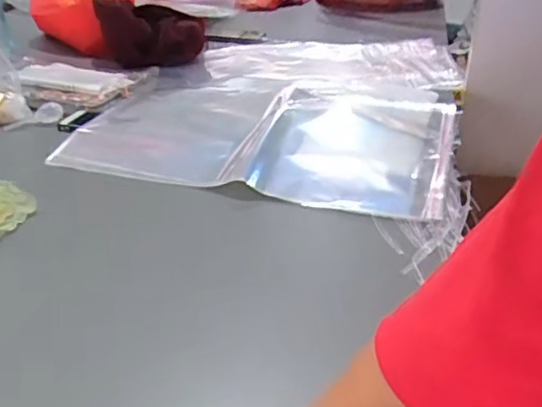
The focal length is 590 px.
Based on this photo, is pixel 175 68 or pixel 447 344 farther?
pixel 175 68

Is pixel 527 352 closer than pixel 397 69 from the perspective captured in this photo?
Yes

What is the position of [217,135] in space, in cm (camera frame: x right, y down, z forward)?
(-8.3, -10.6, 91.6)

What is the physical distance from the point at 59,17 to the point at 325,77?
1.841ft

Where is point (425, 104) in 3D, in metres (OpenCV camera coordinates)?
(0.248, -0.159, 0.942)

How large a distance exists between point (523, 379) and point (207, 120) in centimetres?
75.7

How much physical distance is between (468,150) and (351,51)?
39.8 cm

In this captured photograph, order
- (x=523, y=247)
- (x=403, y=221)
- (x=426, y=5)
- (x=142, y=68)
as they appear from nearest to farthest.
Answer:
(x=523, y=247) → (x=403, y=221) → (x=142, y=68) → (x=426, y=5)

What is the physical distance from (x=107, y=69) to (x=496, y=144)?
2.368 ft

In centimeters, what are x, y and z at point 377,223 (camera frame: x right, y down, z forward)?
(12.8, 2.4, 70.4)

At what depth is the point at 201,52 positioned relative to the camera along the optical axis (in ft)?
4.055

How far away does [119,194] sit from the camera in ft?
2.481

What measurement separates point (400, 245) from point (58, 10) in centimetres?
90.2

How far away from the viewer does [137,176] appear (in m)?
0.801

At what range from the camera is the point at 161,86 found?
3.501 feet

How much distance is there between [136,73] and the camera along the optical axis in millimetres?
1113

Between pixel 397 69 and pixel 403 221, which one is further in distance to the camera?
pixel 397 69

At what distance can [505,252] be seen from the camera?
25.7 centimetres

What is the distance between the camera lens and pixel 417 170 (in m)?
0.783

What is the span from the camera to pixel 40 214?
0.707m

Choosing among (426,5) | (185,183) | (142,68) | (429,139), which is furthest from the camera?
(426,5)

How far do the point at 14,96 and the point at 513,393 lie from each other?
86.0 cm

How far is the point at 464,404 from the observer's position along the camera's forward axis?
26.7cm
